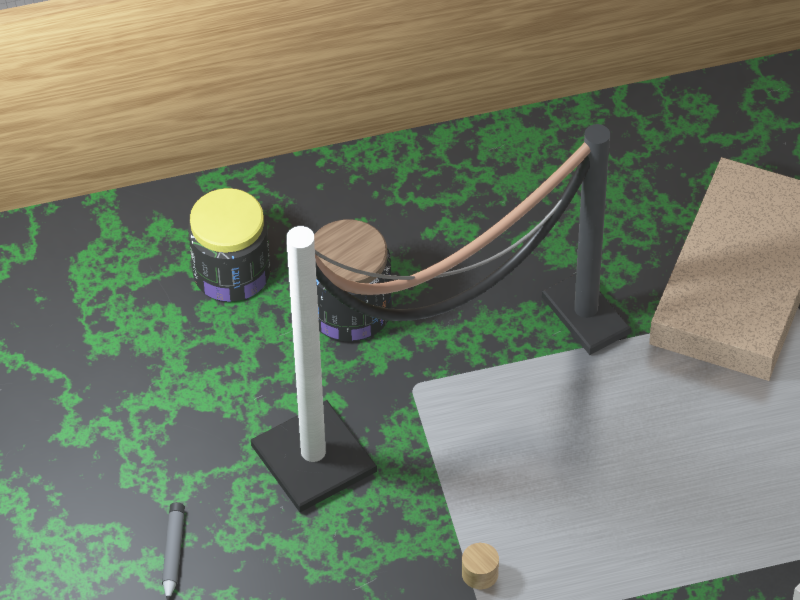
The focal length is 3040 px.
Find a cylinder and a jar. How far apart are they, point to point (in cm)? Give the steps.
Cylinder: at (480, 566), depth ~ 303.8 cm
Jar: at (356, 253), depth ~ 317.5 cm
Offset across the image ~ 33.9 cm
Depth offset = 317.5 - 303.8 = 13.7 cm
Total distance = sqrt(offset across the image**2 + depth offset**2) = sqrt(33.9**2 + 13.7**2) = 36.6 cm
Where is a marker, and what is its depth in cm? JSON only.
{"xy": [173, 548], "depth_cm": 307.1}
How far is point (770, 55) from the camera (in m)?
3.48
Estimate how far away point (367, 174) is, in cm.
337.7
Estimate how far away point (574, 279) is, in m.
3.27
